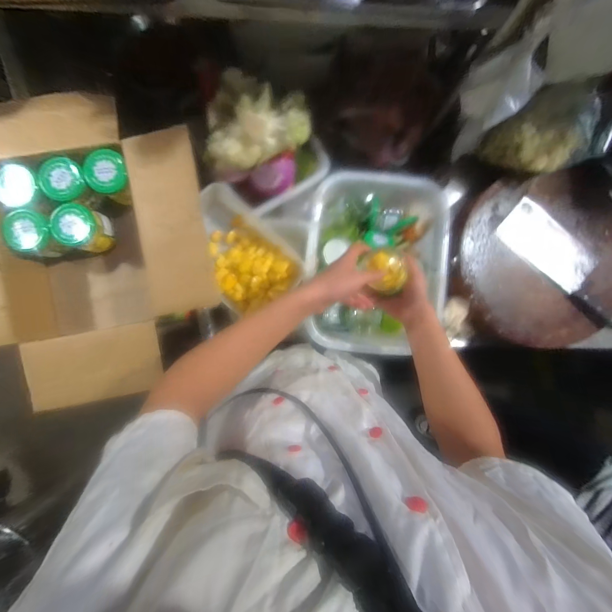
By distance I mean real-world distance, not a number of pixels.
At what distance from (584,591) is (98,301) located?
72.8cm

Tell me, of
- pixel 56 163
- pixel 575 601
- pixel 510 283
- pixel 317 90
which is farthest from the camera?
pixel 317 90

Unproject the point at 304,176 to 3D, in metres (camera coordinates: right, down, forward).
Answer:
(-0.003, -0.293, 0.664)

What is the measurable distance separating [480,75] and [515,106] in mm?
85

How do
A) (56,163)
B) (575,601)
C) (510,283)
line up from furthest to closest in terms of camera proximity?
(510,283) → (56,163) → (575,601)

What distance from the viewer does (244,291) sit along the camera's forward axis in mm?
625

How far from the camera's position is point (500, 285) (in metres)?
0.690

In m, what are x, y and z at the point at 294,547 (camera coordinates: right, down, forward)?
(-0.008, 0.174, 0.211)

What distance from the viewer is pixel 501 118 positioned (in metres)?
0.538

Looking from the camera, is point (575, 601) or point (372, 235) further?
point (372, 235)

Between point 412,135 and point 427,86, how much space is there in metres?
0.102

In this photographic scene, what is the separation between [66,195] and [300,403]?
51.4 centimetres

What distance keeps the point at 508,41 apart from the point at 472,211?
308 mm

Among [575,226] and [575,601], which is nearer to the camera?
[575,601]

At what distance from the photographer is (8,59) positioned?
61.0cm

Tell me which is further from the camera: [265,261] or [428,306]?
[265,261]

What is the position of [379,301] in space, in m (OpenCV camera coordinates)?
(0.144, -0.009, 0.576)

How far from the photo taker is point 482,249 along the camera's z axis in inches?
27.22

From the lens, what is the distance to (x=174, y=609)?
173mm

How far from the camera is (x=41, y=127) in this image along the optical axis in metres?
0.483

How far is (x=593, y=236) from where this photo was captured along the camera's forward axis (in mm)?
731

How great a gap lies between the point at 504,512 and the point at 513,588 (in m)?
0.066

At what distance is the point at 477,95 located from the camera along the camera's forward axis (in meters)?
0.551
